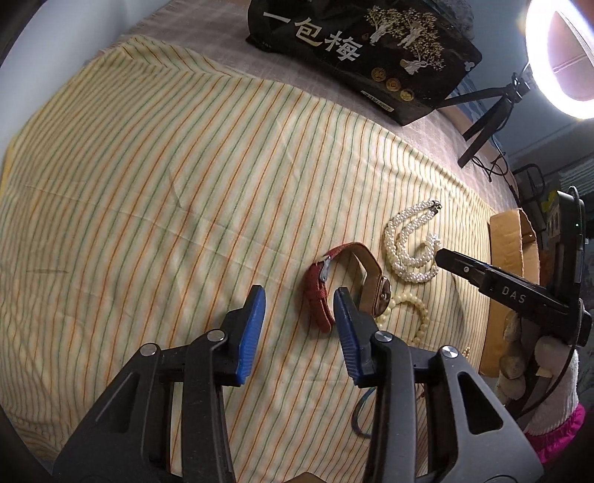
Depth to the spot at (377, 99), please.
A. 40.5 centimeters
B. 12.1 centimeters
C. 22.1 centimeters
C
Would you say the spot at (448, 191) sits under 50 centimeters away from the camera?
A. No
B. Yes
B
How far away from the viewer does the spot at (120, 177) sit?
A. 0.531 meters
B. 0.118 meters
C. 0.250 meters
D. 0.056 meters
B
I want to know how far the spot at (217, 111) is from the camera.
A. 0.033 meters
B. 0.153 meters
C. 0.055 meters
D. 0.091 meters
B
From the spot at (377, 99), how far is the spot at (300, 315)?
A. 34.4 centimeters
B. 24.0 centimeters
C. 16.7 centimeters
B
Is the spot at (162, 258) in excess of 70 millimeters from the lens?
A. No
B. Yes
B
